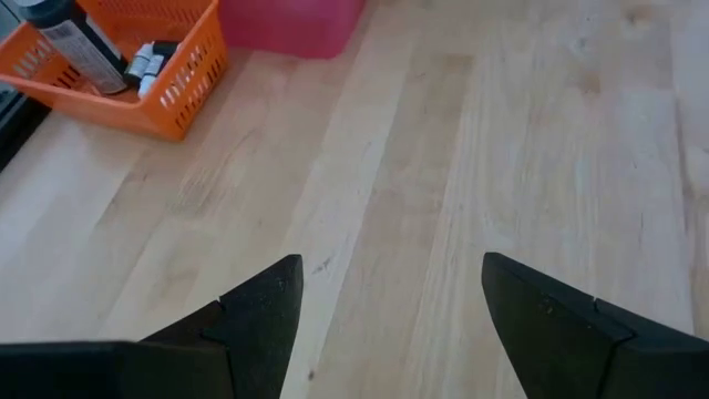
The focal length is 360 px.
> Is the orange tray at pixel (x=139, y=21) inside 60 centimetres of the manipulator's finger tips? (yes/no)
Yes
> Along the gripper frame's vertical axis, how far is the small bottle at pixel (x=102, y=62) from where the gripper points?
For the arm to point straight at the small bottle at pixel (x=102, y=62), its up/down shift in the end effector's frame is 6 centimetres up.
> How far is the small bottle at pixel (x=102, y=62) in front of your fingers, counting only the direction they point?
21 centimetres or so.
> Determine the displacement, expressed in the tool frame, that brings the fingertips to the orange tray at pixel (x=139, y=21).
The fingertips will meet the orange tray at pixel (x=139, y=21) after a gripper-frame move of 20 centimetres left, 10 centimetres up and 25 centimetres forward.
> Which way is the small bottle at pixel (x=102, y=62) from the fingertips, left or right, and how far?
Roughly 21 centimetres left for the small bottle at pixel (x=102, y=62).
